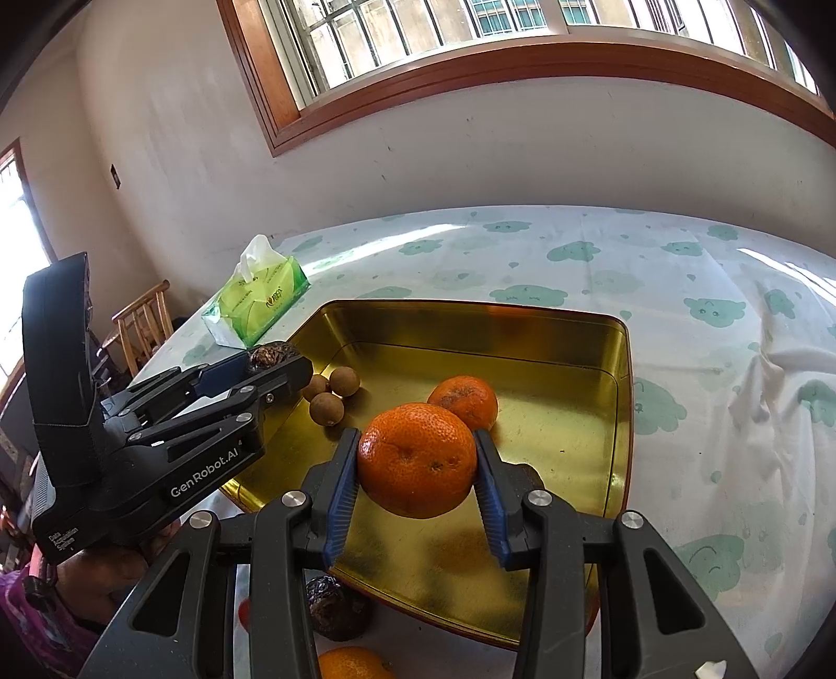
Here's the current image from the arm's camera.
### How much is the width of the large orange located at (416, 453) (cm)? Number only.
3.9

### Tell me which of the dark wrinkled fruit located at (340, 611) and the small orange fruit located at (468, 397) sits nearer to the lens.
dark wrinkled fruit

